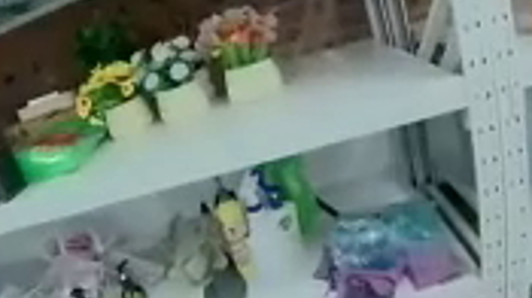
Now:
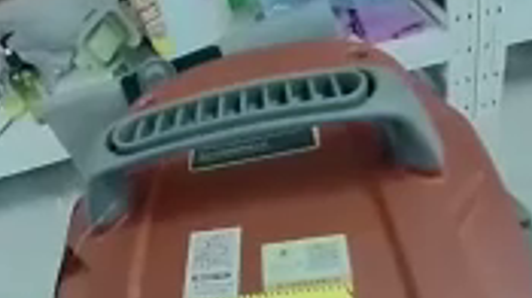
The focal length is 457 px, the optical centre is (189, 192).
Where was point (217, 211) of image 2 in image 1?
out of view
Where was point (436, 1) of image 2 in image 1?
[471, 233]
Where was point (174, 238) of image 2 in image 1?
out of view
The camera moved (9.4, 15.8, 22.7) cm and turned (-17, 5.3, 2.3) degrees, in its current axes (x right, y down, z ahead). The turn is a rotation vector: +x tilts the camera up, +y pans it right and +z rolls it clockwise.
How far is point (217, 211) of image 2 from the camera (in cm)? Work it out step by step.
In image 1: out of view, so can't triangulate
Estimated depth ≈ 19.1 cm
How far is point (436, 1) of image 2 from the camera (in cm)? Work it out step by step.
In image 1: (471, 233)
Lens distortion: too large to triangulate
Estimated depth ≈ 88.5 cm
